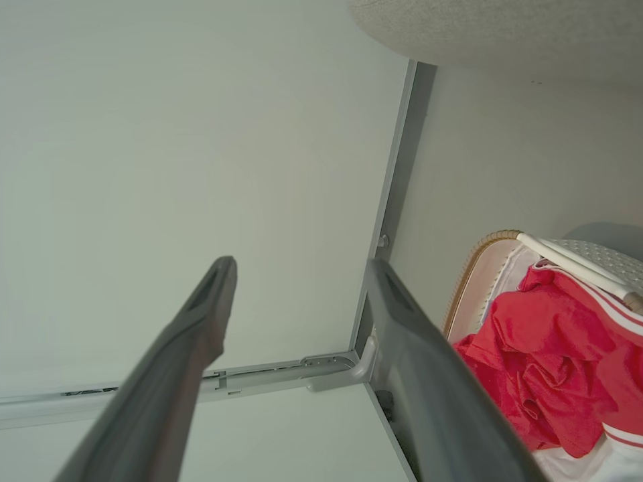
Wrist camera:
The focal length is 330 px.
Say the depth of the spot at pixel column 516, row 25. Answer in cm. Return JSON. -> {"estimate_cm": 20.2}
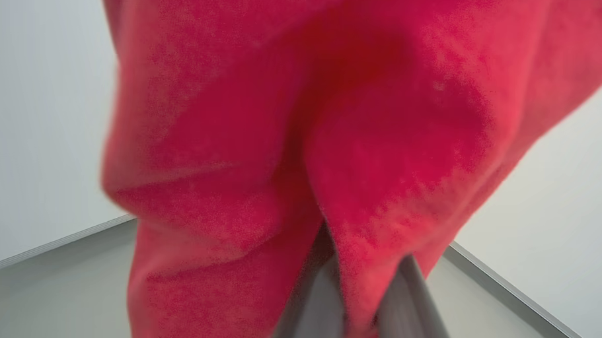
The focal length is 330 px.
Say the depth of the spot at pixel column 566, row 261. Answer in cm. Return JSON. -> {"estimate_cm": 50.7}
